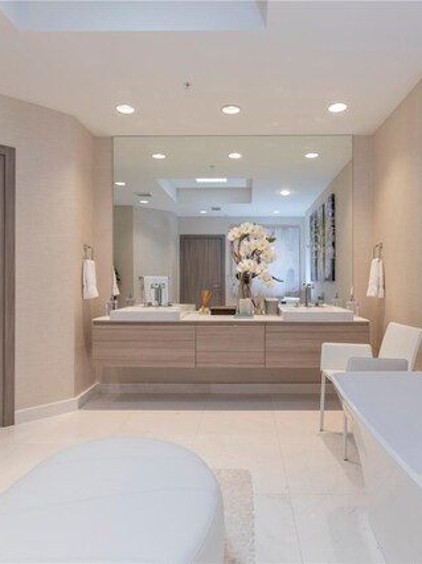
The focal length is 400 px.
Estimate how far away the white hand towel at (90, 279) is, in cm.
351.2
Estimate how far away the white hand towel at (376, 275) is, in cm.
343.0
